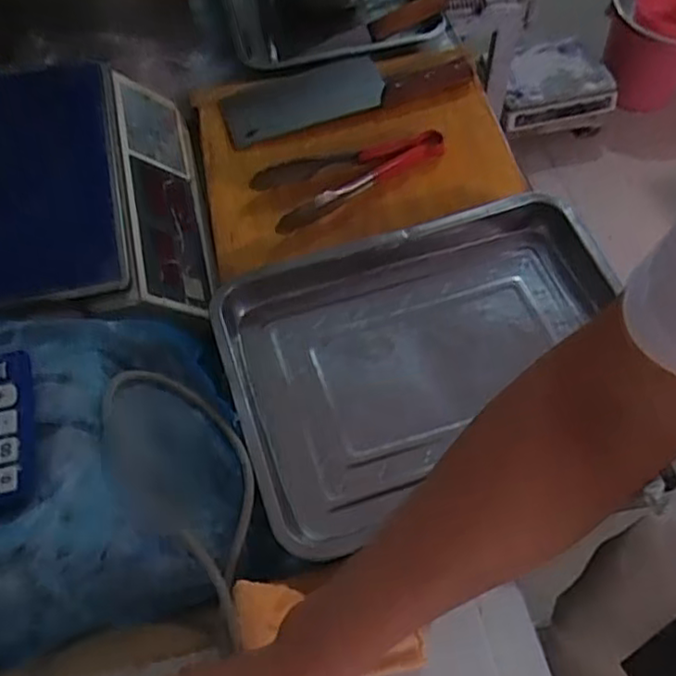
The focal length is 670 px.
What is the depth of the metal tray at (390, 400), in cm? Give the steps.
Edge pixels: (232, 398), (618, 284)
Physical size ≈ 38.6 cm
Size in the image = √((618 - 232)² + (398 - 284)²) = 402 px
Depth = focal length × physical size / size in the image = 670 × 38.6 / 402 = 64.3 cm
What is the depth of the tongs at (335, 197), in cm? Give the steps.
Edge pixels: (275, 227), (443, 137)
Physical size ≈ 21.7 cm
Size in the image = √((443 - 275)² + (227 - 137)²) = 191 px
Depth = focal length × physical size / size in the image = 670 × 21.7 / 191 = 76.1 cm
